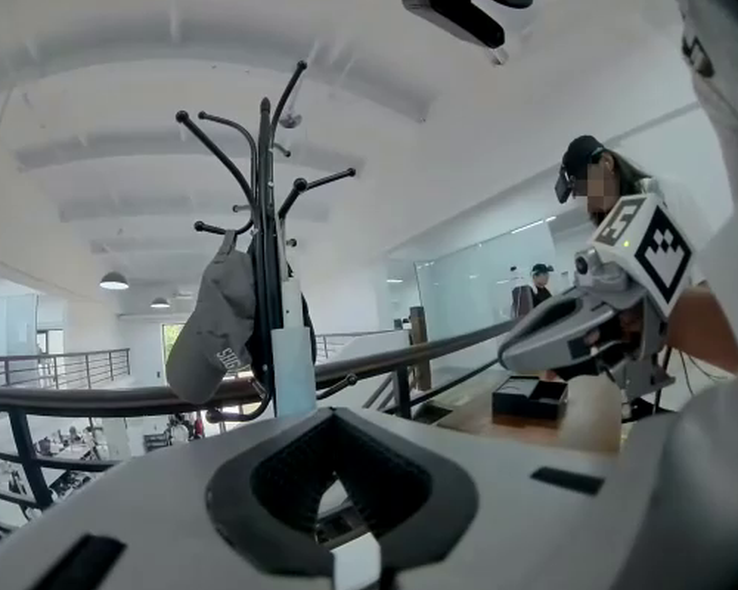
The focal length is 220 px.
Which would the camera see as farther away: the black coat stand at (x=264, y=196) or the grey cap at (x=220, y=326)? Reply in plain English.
Measured from the camera, the farther of the black coat stand at (x=264, y=196) and the grey cap at (x=220, y=326) is the black coat stand.
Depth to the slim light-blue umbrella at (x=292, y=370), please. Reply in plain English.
The estimated depth of the slim light-blue umbrella at (x=292, y=370) from the camera is 1.0 ft.
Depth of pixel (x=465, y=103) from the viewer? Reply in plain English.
Pixel (x=465, y=103) is at a depth of 6.8 ft.
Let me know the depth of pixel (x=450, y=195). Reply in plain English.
The camera is separated from pixel (x=450, y=195) by 7.9 ft.
